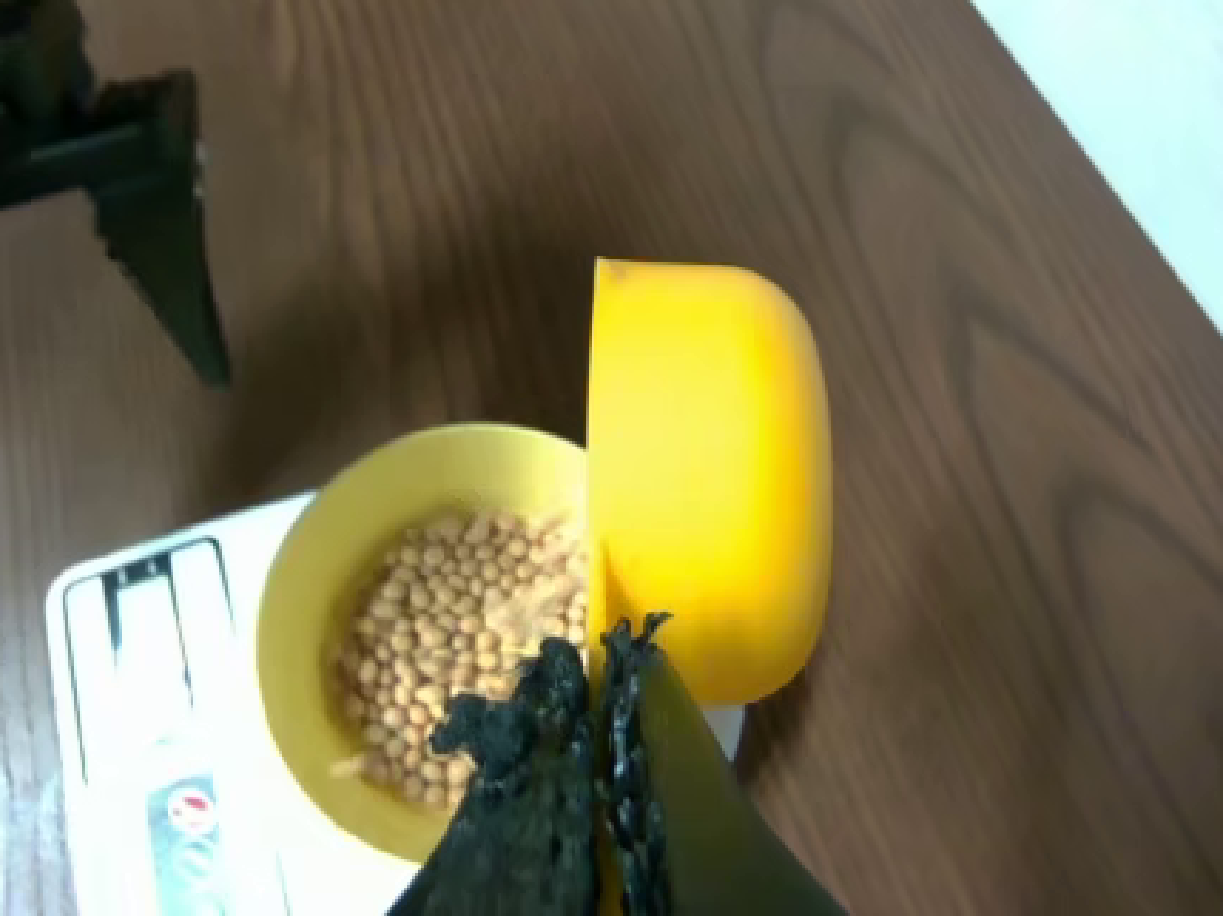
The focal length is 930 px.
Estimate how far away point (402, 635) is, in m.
0.28
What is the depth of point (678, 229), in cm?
40.8
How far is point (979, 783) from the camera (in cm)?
31.8
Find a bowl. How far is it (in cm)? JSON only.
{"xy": [473, 465], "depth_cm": 28.0}
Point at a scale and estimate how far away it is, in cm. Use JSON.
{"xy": [200, 840], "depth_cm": 27.9}
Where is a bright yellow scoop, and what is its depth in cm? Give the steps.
Pixel: (706, 436)
Endpoints: (590, 482), (829, 482)
Span in the image = 829 - 590 = 239 px
Actual span ≈ 3.1 cm
Depth = focal length · actual span / span in the image = 930 · 3.1 / 239 = 12.1 cm
